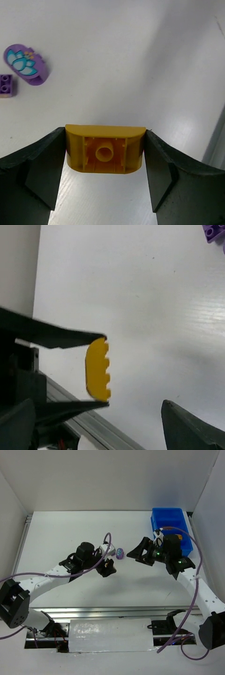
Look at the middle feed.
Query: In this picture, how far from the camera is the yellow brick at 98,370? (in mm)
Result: 251
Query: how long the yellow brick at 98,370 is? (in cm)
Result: 6.1
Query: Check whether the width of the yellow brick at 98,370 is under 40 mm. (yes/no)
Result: Yes
